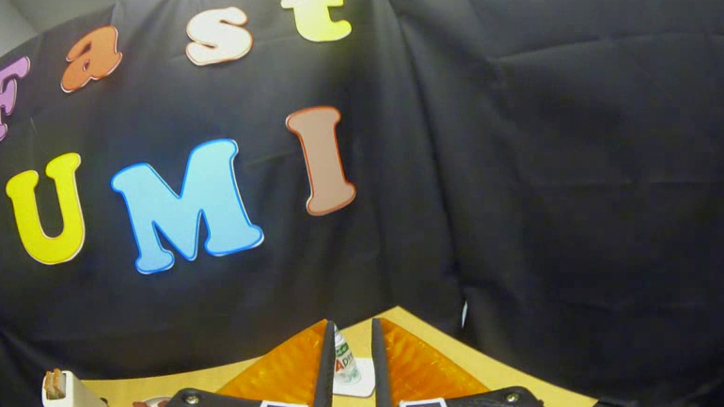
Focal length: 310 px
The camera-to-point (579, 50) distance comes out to 489 millimeters.
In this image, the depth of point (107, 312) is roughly 566 millimeters.
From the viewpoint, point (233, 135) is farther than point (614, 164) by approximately 203 millimeters.
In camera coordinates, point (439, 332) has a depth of 793 millimeters.
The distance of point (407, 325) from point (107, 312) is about 883 millimeters.
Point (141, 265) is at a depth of 618 millimeters.
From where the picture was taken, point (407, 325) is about 867 millimeters away.
